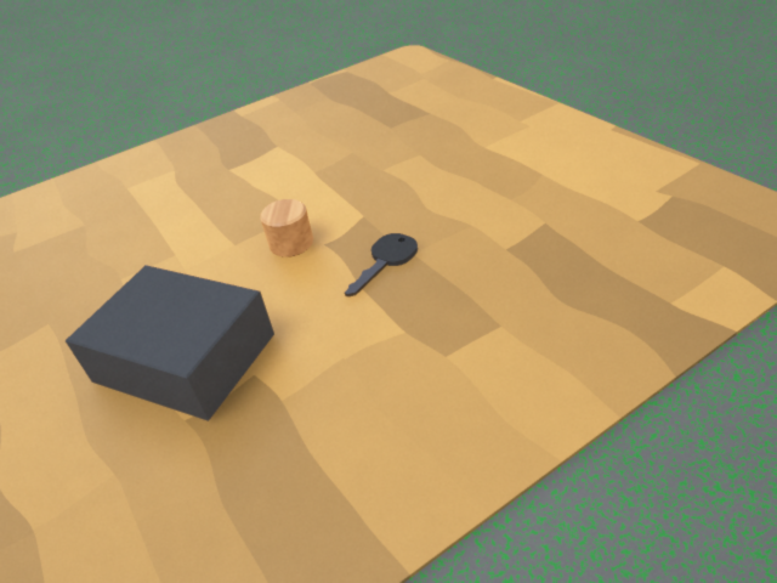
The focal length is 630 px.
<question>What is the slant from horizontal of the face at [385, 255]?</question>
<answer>2 degrees</answer>
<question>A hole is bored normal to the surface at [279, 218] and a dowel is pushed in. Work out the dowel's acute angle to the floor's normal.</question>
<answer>2 degrees</answer>
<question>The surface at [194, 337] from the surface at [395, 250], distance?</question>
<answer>12.0 cm</answer>
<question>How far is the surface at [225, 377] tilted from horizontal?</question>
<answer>90 degrees</answer>
